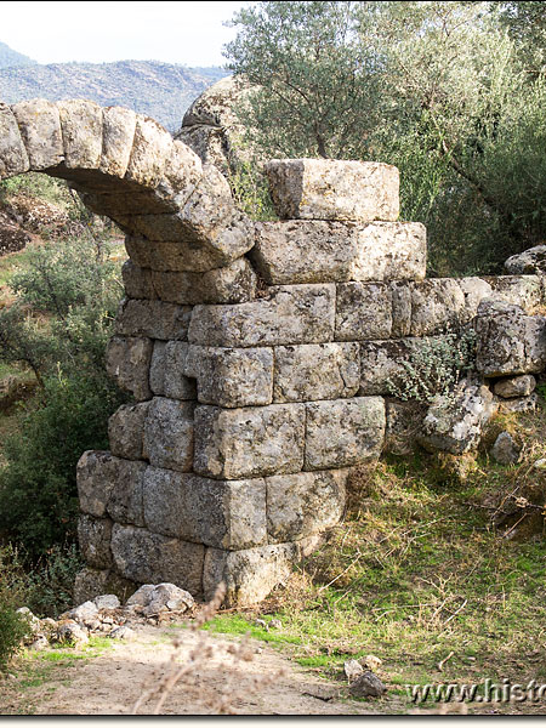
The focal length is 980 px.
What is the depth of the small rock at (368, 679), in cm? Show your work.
Endpoints: (366, 655), (366, 697)
Physical span ~ 26.8 cm
Span in the image = 697 - 655 = 42 px
Depth = focal length * physical span / span in the image = 980 * 26.8 / 42 = 625.3 cm
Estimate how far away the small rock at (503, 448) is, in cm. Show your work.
Endpoints: (505, 430), (505, 465)
Physical span ~ 30.4 cm
Span in the image = 465 - 430 = 35 px
Depth = focal length * physical span / span in the image = 980 * 30.4 / 35 = 851.2 cm
